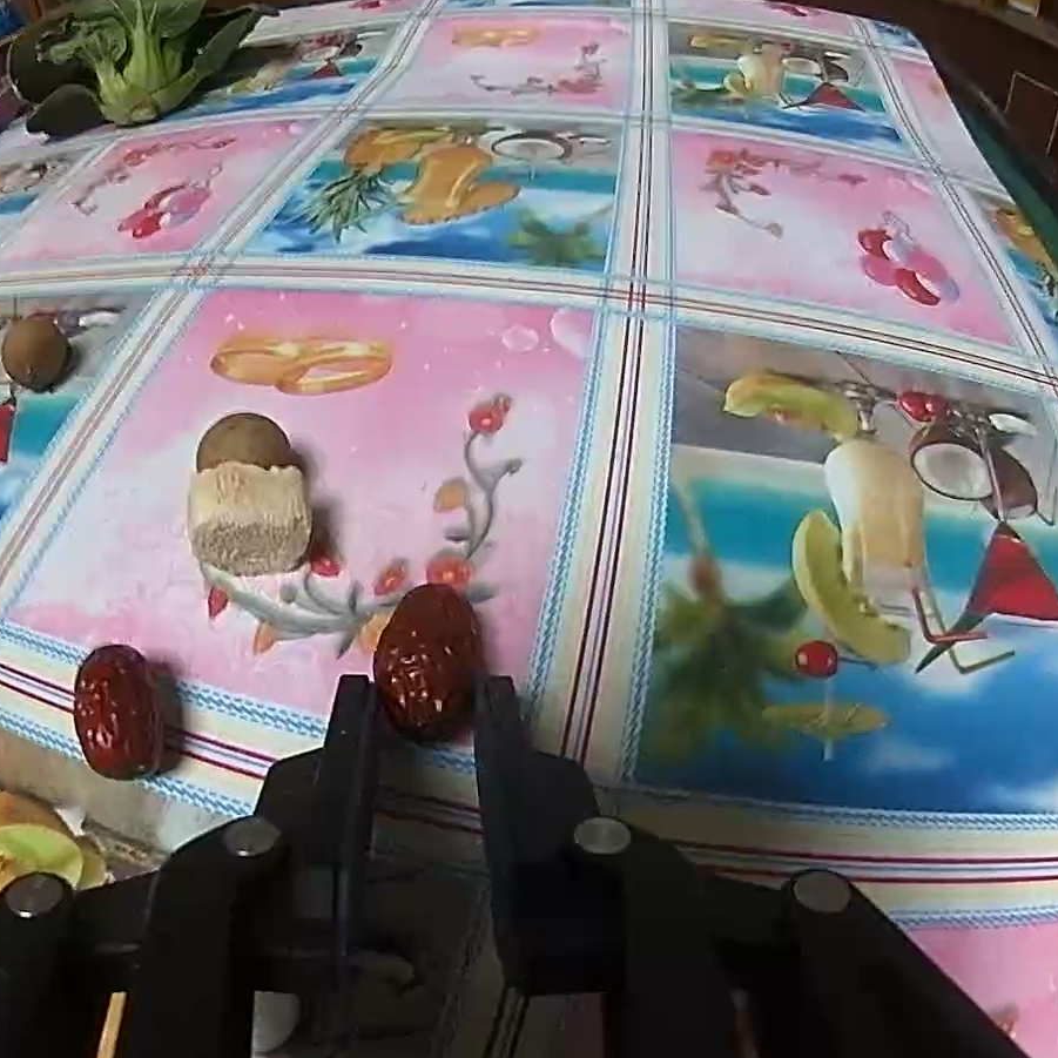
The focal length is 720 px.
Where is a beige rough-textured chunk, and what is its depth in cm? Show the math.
Pixel: (247, 518)
Opposite edges: (188, 518), (310, 518)
Size in the image = 310 - 188 = 122 px
True size ≈ 2.5 cm
Distance = focal length · true size / size in the image = 720 · 2.5 / 122 = 14.8 cm
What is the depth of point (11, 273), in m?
0.265
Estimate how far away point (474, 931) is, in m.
0.104
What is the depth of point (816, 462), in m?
0.155
